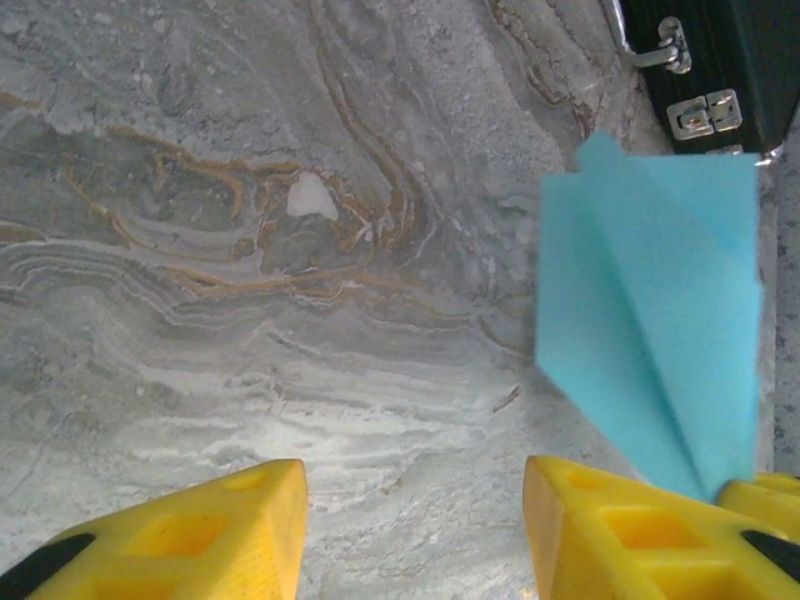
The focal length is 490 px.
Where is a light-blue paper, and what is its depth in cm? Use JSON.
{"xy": [648, 319], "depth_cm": 22.4}
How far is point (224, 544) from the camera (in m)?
0.063
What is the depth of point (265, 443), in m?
0.178
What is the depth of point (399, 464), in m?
0.218
